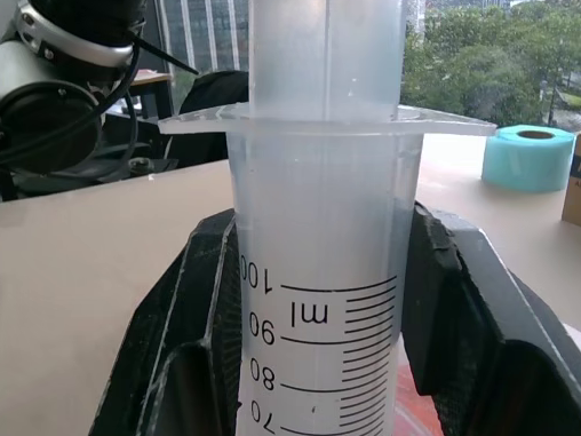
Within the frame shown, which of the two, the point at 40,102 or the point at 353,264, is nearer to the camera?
the point at 353,264

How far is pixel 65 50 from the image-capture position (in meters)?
0.239

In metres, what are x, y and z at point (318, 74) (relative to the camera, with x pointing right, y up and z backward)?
(0.004, 0.023, -0.071)

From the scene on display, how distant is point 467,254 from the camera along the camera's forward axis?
0.240 feet

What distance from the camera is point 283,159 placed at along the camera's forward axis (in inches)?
2.88

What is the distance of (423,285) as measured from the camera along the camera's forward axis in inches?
3.05

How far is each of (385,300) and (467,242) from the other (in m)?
0.017

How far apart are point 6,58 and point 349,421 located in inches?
10.29

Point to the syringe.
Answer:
(323, 299)

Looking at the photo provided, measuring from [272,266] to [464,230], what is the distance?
3.4cm

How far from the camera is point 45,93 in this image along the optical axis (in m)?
0.239

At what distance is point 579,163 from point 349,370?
0.442 meters

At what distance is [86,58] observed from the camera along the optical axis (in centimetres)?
24.5

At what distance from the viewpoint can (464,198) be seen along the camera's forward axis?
52.3 centimetres

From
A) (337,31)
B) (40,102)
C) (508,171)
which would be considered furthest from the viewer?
(508,171)

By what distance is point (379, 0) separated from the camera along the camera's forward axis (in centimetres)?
7.0

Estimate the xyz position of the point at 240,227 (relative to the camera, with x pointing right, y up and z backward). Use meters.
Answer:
(-0.009, -0.002, -0.083)

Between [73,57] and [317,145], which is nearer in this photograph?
[317,145]
